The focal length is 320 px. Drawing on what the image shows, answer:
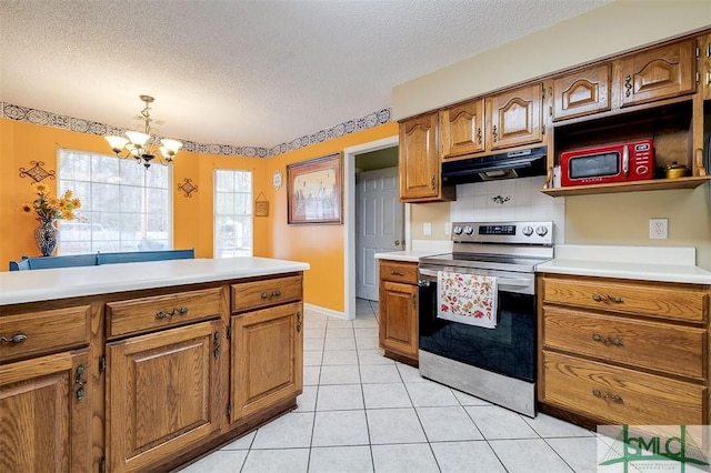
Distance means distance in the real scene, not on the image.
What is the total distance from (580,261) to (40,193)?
4892 millimetres

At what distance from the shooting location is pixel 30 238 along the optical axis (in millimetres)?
3465

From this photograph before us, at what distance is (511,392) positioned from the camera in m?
1.93

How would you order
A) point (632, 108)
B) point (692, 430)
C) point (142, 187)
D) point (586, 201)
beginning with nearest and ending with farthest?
1. point (692, 430)
2. point (632, 108)
3. point (586, 201)
4. point (142, 187)

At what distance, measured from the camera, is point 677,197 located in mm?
1832

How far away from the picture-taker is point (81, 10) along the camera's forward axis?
1.88 metres

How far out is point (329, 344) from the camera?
307cm

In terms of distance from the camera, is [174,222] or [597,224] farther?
[174,222]

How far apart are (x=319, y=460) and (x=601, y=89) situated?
2.55 m

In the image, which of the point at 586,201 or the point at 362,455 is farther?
the point at 586,201

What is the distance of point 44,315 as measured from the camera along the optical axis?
3.58 feet

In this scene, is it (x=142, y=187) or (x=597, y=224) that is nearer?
(x=597, y=224)

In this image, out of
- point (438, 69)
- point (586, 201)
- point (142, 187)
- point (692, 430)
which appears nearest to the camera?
point (692, 430)

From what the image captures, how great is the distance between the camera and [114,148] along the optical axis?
2773 millimetres

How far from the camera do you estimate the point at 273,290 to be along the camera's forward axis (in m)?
1.76

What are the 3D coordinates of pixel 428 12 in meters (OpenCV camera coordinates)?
(0.44, -1.35, 1.92)

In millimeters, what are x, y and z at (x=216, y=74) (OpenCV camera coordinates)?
(-1170, -1357, 2666)

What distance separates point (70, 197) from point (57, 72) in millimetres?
1457

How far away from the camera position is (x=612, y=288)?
165cm

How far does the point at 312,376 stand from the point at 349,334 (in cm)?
101

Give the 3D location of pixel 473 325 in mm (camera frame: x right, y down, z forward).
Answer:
(770, 582, 2066)

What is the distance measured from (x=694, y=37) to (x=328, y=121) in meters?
3.07

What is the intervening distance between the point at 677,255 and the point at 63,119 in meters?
5.69
